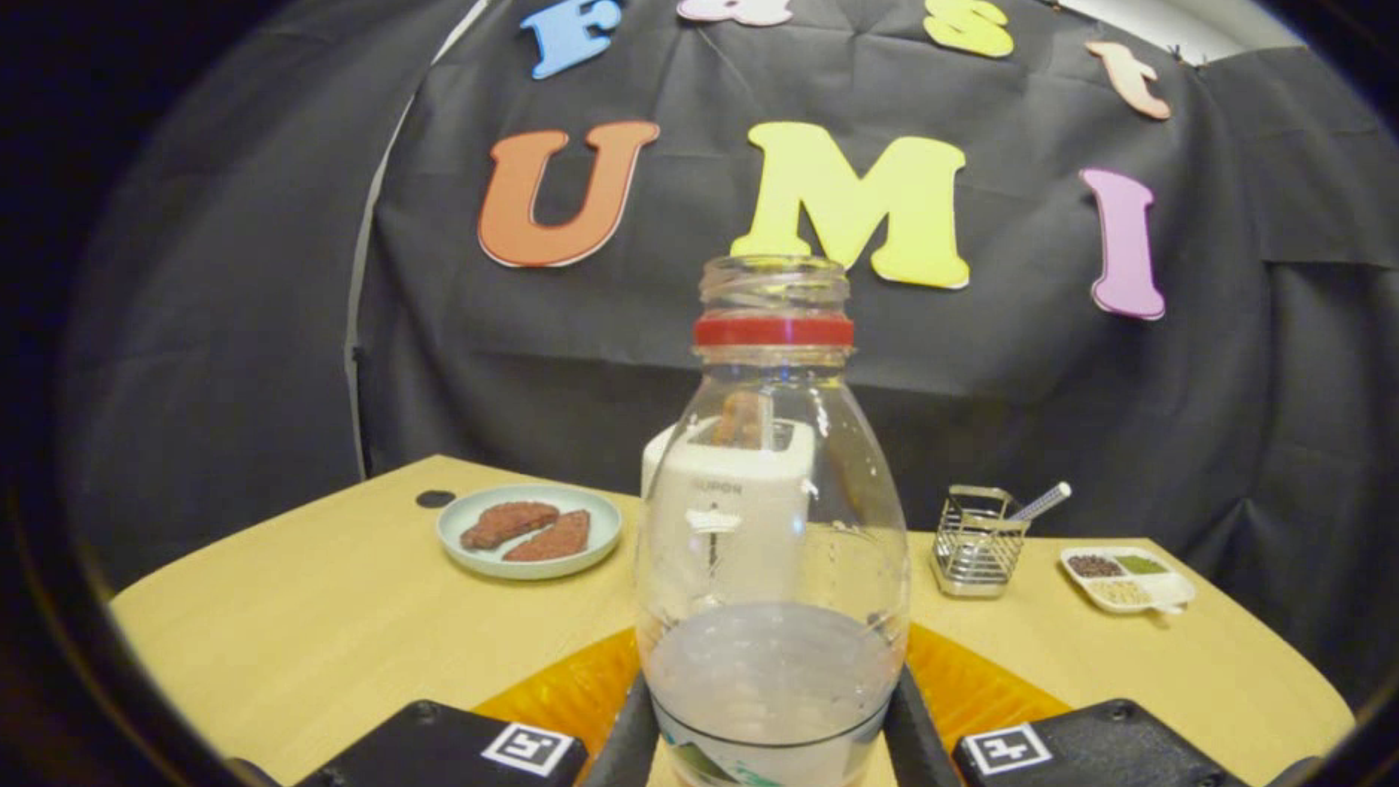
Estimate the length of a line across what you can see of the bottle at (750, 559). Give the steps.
Actual size ≈ 5.7 cm
Endpoints: (636, 559), (908, 559)
Size in pixels = 908 − 636 = 272 px
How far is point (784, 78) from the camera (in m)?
0.615
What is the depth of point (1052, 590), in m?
0.439
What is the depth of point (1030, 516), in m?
0.389
